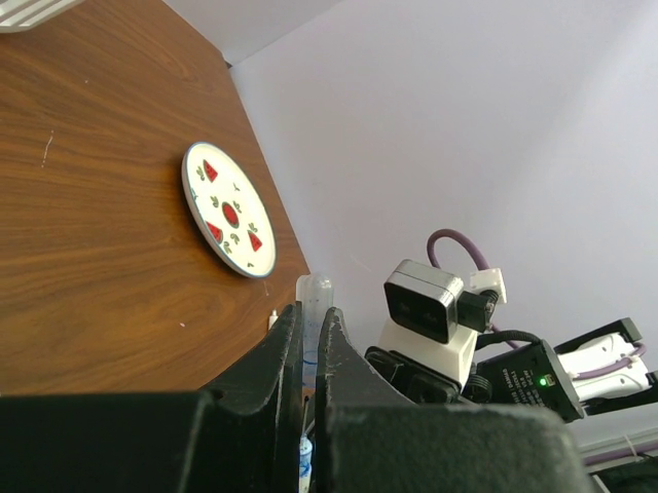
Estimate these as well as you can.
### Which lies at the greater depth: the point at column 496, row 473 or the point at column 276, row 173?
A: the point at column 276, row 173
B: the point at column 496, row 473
A

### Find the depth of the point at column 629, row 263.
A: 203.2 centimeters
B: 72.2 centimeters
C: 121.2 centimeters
B

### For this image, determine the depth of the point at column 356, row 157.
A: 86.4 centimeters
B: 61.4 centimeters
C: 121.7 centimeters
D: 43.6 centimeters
A

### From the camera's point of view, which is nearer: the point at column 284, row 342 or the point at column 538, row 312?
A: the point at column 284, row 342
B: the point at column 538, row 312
A

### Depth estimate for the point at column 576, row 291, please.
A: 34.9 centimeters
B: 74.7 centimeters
B

